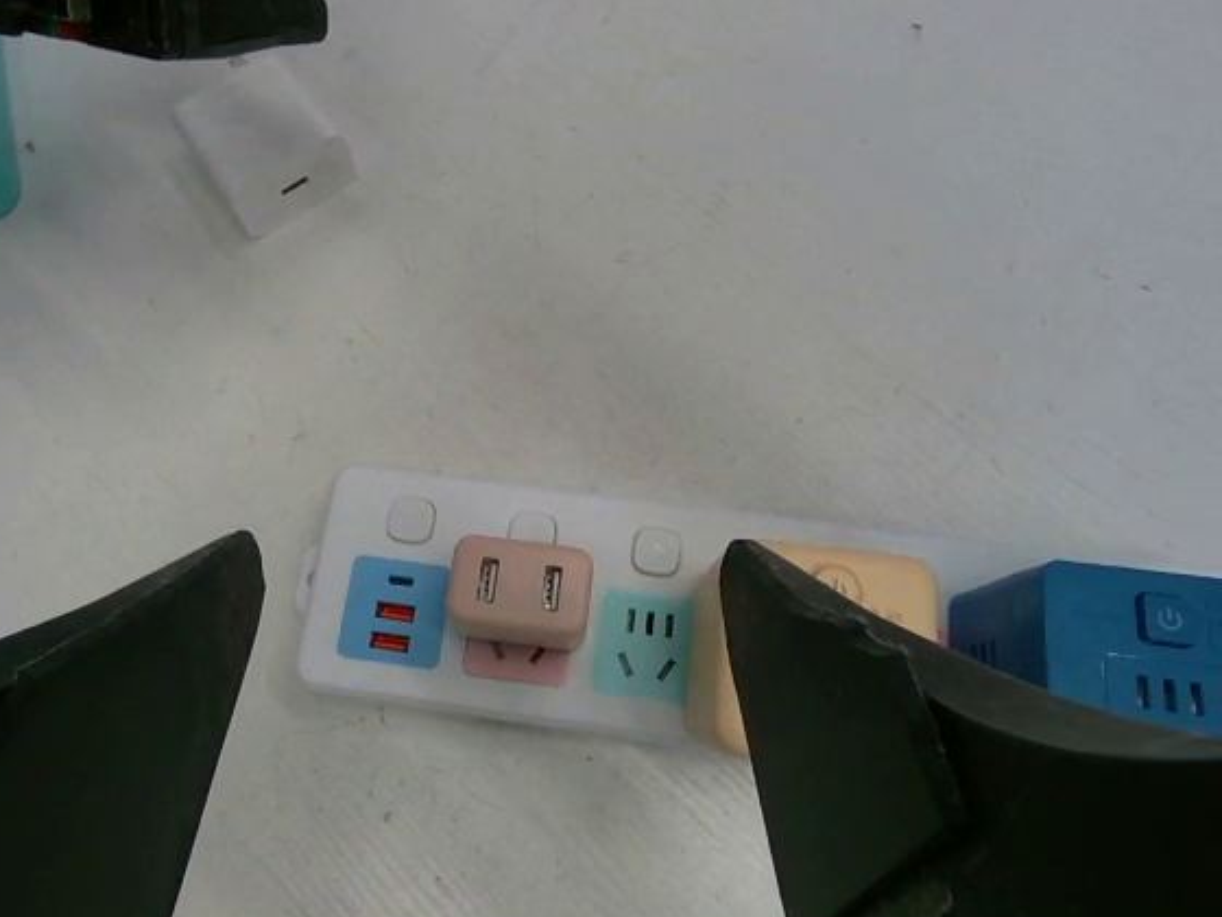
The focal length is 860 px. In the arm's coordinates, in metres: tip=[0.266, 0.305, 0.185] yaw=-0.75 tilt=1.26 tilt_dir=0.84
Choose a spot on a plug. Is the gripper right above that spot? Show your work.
Plug: pixel (516, 592)
Where the gripper would land: (528, 668)
Offset right in the picture ~ -0.002 m
Offset up in the picture ~ 0.015 m
Picture right, in the arm's axes = (cos(yaw), sin(yaw)) = (cos(-0.75), sin(-0.75)) = (0.732, -0.682)
Picture up, in the arm's axes = (-sin(yaw), cos(yaw)) = (0.682, 0.732)
Move = offset right * picture right + offset up * picture up = -0.002 * (0.732, -0.682) + 0.015 * (0.682, 0.732) = (0.009, 0.012) m
New position = tip + move = (0.266, 0.305) + (0.009, 0.012) = (0.275, 0.317) m
Distance to move = sqrt(0.009**2 + 0.012**2) = 0.015 m
Lined up (within 0.02 m)? 0.015 < 0.02, so yes
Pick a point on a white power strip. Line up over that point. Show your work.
White power strip: pixel (396, 527)
Where the gripper would land: (528, 668)
Offset right in the picture ~ -0.046 m
Offset up in the picture ~ 0.046 m
Picture right, in the arm's axes = (cos(yaw), sin(yaw)) = (cos(-0.75), sin(-0.75)) = (0.732, -0.682)
Picture up, in the arm's axes = (-sin(yaw), cos(yaw)) = (0.682, 0.732)
Move = offset right * picture right + offset up * picture up = -0.046 * (0.732, -0.682) + 0.046 * (0.682, 0.732) = (-0.002, 0.065) m
New position = tip + move = (0.266, 0.305) + (-0.002, 0.065) = (0.264, 0.370) m
Distance to move = sqrt((-0.002)**2 + 0.065**2) = 0.065 m
Lined up to begin with (within 0.02 m)? 0.065 >= 0.02, so no
